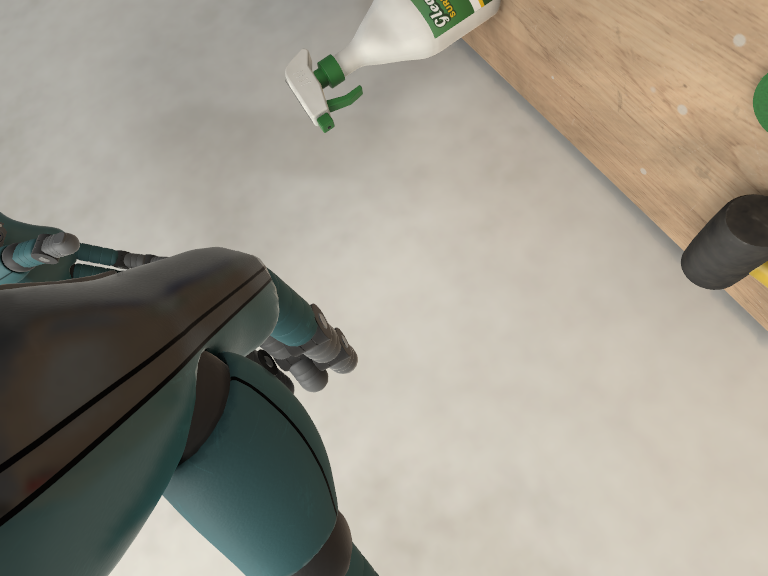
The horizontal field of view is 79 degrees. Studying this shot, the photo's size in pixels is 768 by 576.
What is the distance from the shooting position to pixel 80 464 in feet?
0.179

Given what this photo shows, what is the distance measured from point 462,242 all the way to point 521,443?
0.257 metres

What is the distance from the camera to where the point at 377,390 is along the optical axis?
56.9cm

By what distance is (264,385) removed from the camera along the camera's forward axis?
3.55 inches

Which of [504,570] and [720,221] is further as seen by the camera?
[504,570]

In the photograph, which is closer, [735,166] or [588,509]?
[735,166]

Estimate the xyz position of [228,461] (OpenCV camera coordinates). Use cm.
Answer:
(-2.8, 3.1, 8.2)

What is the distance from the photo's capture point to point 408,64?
0.709 meters

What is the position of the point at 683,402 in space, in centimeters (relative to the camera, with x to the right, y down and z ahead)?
(33.3, 12.7, 51.4)

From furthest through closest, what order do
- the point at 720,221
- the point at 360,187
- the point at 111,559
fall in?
the point at 360,187, the point at 720,221, the point at 111,559

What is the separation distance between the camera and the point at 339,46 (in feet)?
2.429

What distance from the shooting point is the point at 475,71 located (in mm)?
687

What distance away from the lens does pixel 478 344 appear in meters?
0.567

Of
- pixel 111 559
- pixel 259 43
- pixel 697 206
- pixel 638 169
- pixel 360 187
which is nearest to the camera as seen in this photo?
pixel 111 559

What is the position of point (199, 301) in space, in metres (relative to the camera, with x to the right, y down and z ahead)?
(-0.037, 0.003, 0.092)

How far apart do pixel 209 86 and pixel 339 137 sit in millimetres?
253

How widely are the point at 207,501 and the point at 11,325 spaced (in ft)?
0.145

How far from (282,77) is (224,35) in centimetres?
15.0

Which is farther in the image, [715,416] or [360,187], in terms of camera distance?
[360,187]

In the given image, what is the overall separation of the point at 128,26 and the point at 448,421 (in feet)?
2.849

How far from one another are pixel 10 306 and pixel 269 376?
45 millimetres

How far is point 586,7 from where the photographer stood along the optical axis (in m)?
0.453

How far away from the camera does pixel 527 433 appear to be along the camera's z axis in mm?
529
